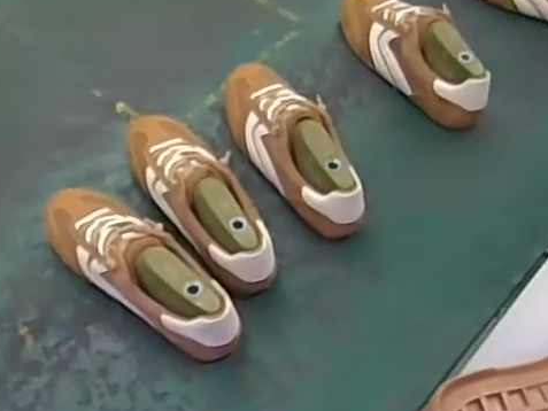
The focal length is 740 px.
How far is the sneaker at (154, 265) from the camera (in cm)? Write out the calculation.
Opposite edges: (48, 199), (239, 340)
True size across the view ≈ 23.9 cm
Size in pixels = √((239 − 48)² + (340 − 199)²) = 237 px
Depth = focal length × true size / size in pixels = 740 × 23.9 / 237 = 74.6 cm
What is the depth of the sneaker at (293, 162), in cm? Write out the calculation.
Opposite edges: (229, 73), (362, 221)
True size across the view ≈ 22.5 cm
Size in pixels = √((362 − 229)² + (221 − 73)²) = 199 px
Depth = focal length × true size / size in pixels = 740 × 22.5 / 199 = 83.7 cm
